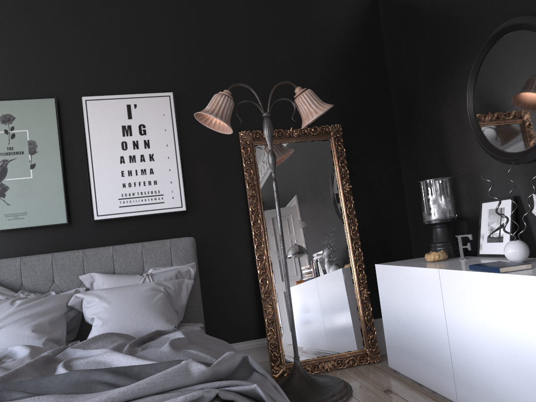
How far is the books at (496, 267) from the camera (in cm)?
255.5
